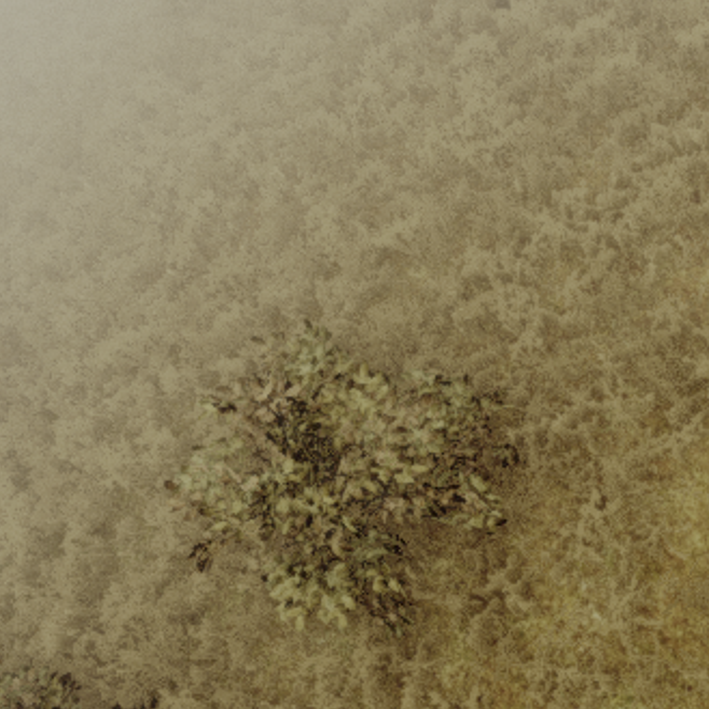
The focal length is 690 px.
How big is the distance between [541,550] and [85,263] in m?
8.79

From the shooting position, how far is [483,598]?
6.02 metres

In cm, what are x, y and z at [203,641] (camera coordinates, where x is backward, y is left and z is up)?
(-698, 141, -277)

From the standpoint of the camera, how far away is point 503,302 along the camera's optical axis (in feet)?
22.2

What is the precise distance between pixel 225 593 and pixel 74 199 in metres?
7.30

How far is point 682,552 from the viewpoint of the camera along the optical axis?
5193 millimetres

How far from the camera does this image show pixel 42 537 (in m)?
9.01

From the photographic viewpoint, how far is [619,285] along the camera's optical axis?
6.07m

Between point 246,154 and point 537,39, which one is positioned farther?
point 246,154

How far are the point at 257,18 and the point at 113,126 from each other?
3178 mm

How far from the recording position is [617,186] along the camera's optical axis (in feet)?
23.7

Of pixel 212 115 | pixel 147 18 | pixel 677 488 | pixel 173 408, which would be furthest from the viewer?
pixel 147 18

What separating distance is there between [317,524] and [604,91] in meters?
5.77

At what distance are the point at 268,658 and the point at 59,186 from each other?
9264 mm

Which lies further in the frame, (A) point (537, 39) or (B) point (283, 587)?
(A) point (537, 39)

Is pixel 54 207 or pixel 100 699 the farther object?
pixel 54 207

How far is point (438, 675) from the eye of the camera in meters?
5.88

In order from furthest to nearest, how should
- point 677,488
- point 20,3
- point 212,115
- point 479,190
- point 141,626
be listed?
point 20,3 > point 212,115 > point 479,190 > point 141,626 > point 677,488

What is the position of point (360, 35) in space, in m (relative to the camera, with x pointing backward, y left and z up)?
(-10.40, -0.15, 4.83)

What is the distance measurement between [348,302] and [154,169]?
204 inches

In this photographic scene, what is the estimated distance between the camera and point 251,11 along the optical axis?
12.4m

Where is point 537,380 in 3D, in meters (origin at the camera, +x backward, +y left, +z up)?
(-6.68, -1.85, -0.25)

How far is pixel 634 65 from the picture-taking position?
7234 millimetres
